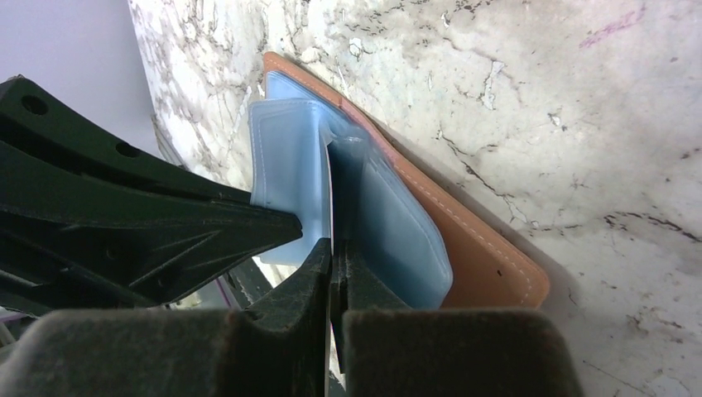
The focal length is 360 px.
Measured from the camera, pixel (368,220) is 0.140 m away.
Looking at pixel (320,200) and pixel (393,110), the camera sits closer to pixel (393,110).
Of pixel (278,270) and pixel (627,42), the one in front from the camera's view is pixel (627,42).
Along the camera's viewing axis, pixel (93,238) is 0.144 m out.
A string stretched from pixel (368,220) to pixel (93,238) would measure 0.112 m.
